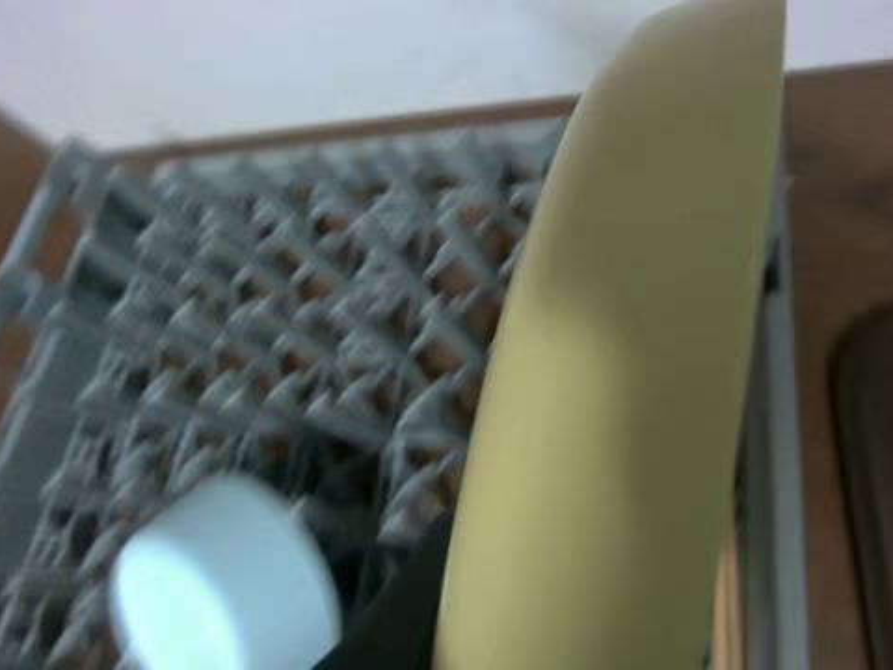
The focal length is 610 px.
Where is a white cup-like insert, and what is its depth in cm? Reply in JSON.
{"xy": [222, 596], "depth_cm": 25.7}
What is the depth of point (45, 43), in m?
0.483
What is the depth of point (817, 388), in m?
0.323
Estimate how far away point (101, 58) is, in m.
0.486
